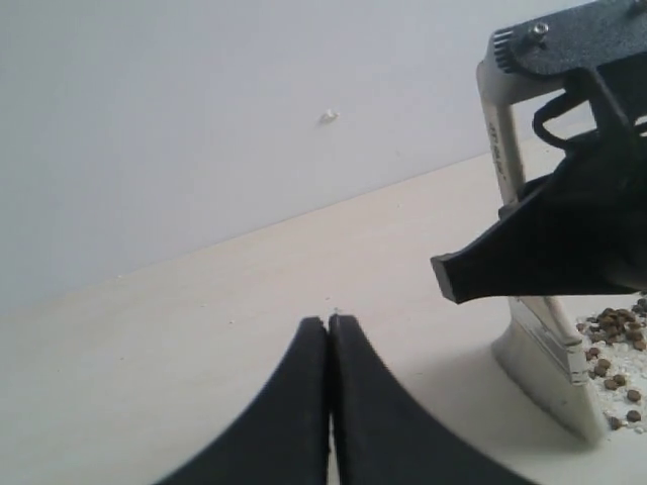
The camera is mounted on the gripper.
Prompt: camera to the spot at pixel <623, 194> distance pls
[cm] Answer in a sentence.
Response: The spot at pixel <623, 194> is at a depth of 17.8 cm.

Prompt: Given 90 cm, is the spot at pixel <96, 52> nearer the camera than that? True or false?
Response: true

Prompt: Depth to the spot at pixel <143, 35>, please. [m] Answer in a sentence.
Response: Relative to the camera, the spot at pixel <143, 35> sits at a depth of 0.560 m.

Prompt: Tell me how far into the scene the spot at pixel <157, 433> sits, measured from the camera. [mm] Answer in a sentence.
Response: Looking through the camera, the spot at pixel <157, 433> is about 403 mm away.

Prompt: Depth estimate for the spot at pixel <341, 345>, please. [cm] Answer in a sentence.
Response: The distance from the camera to the spot at pixel <341, 345> is 9.9 cm.

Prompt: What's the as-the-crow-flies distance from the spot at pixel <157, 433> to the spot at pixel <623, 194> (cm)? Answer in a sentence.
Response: The estimated distance from the spot at pixel <623, 194> to the spot at pixel <157, 433> is 37.5 cm.

